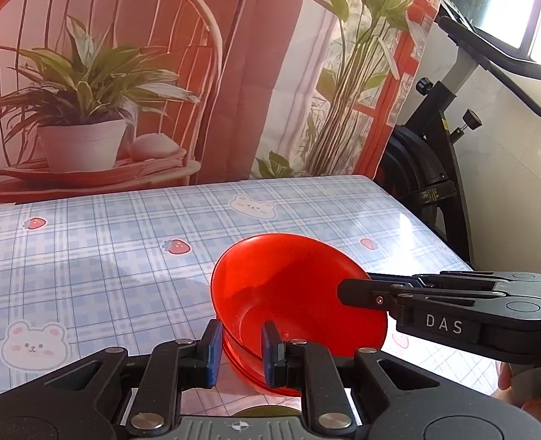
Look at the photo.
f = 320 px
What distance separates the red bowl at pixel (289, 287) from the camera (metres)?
0.233
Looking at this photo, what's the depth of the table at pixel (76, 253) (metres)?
0.298
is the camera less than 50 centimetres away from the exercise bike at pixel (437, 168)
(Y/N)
N.
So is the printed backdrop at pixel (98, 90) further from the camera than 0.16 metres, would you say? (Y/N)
Y.
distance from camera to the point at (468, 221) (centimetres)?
76.5
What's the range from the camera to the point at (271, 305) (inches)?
9.0
